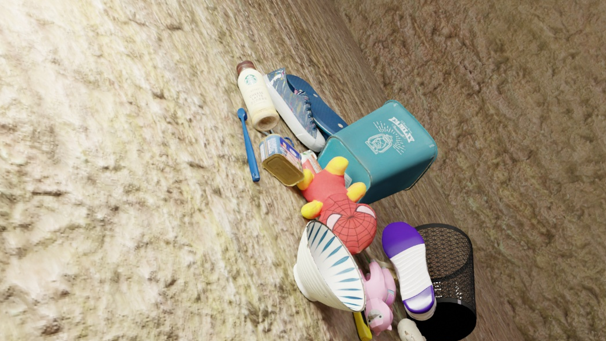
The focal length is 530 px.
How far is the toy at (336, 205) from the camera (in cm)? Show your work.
Edges: (346, 158), (346, 248)
Actual size across the line of sight: about 18.7 cm
Apparent size = 248 - 158 = 90 px
Depth = focal length * actual size / apparent size = 530 * 18.7 / 90 = 110.1 cm
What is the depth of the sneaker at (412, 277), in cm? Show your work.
Edges: (394, 222), (429, 318)
Actual size across the line of sight: about 23.4 cm
Apparent size = sqrt((429 - 394)^2 + (318 - 222)^2) = 102 px
Depth = focal length * actual size / apparent size = 530 * 23.4 / 102 = 121.6 cm
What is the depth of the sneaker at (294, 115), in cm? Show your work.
Edges: (270, 72), (321, 149)
Actual size across the line of sight: about 22.5 cm
Apparent size = sqrt((321 - 270)^2 + (149 - 72)^2) = 92 px
Depth = focal length * actual size / apparent size = 530 * 22.5 / 92 = 129.6 cm
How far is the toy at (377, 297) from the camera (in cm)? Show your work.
Edges: (373, 260), (378, 334)
Actual size across the line of sight: about 15.6 cm
Apparent size = sqrt((378 - 373)^2 + (334 - 260)^2) = 74 px
Depth = focal length * actual size / apparent size = 530 * 15.6 / 74 = 111.7 cm
